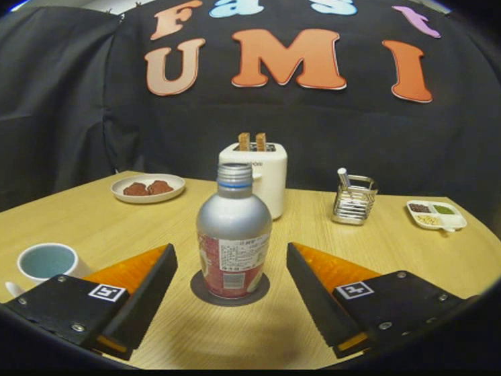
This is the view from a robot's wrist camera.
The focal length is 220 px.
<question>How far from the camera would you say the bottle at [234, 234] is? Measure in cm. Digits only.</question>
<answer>18.0</answer>
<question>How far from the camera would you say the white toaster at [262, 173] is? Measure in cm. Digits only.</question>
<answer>40.2</answer>
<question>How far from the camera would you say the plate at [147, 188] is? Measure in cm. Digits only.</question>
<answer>58.6</answer>
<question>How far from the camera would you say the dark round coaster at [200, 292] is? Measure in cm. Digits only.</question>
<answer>24.1</answer>
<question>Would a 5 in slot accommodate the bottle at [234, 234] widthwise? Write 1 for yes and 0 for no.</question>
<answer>1</answer>
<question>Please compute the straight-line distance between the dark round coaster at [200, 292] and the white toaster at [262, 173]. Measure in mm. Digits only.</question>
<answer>256</answer>
